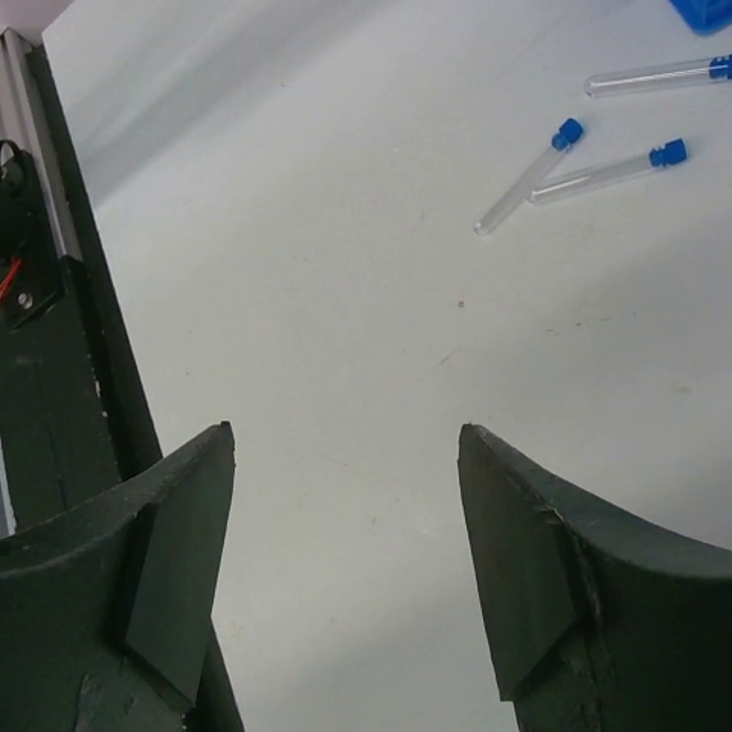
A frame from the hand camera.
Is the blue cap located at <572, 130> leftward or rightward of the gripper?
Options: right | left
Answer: right
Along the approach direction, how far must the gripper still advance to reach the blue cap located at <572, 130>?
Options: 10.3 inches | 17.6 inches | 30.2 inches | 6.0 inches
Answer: 10.3 inches
